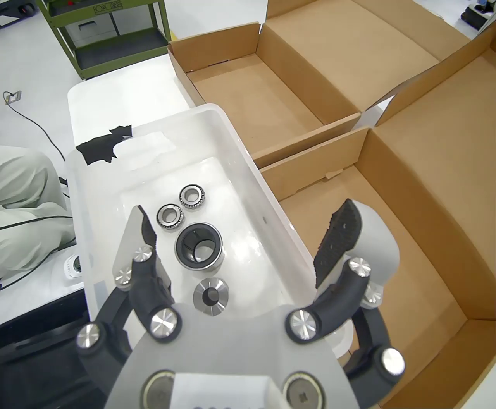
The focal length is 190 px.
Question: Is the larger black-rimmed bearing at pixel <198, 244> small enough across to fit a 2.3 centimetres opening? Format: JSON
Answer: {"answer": false}

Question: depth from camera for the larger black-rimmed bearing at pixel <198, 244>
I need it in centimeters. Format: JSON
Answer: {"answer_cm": 22.6}

